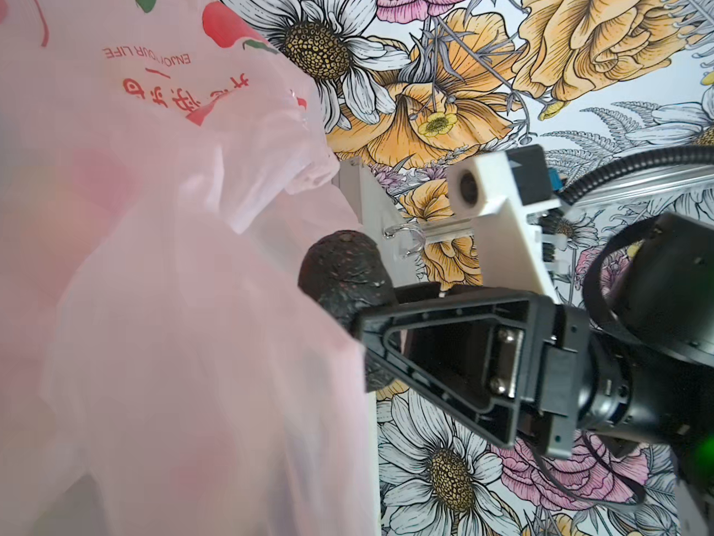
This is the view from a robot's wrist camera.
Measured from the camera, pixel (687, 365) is 24 cm away.
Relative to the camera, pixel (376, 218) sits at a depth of 53 cm.
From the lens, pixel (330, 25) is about 48 cm away.
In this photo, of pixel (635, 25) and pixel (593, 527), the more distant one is pixel (593, 527).
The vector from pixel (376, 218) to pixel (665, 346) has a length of 35 cm.
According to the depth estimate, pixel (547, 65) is 58 cm from the camera.
